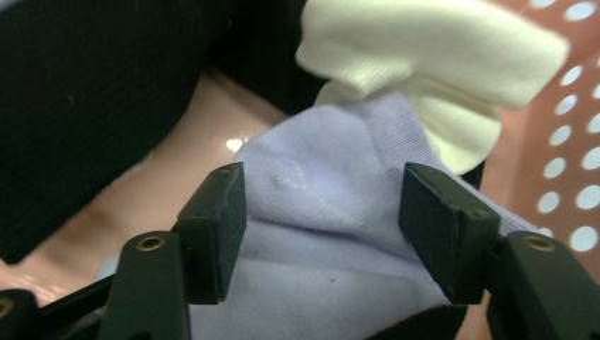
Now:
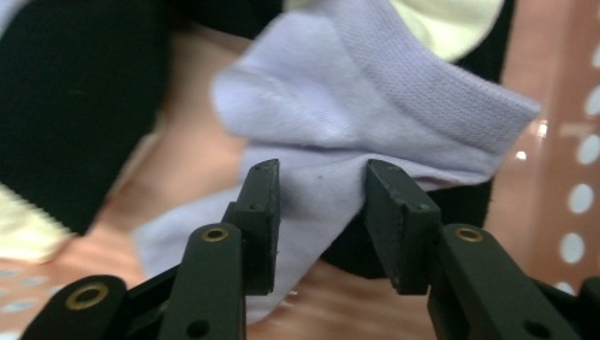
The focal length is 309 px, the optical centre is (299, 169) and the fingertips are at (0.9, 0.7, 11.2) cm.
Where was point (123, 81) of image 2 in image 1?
[135, 103]
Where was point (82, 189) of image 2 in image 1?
[39, 207]
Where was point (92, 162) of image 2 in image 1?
[65, 178]
